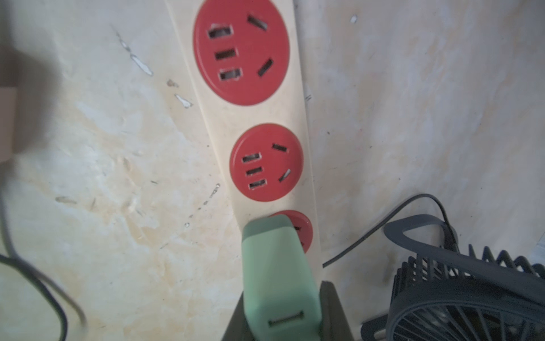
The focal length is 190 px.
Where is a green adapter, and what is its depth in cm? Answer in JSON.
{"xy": [277, 271], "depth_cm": 7.0}
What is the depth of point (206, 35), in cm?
6.8
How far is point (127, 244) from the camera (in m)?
0.111
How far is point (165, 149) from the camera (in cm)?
9.7
